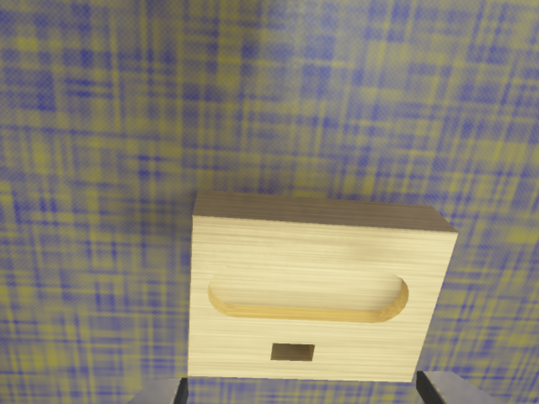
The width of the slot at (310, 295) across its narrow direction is 27 mm.
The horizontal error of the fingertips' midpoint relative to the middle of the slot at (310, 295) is 23 mm.
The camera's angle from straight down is 24 deg.
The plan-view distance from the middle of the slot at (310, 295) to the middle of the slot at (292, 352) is 33 mm.
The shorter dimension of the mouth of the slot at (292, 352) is 10 mm.
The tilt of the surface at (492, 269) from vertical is 90 deg.
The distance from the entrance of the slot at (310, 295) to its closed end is 9 mm.
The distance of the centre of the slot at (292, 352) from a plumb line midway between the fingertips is 52 mm.
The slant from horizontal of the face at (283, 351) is 90 deg.
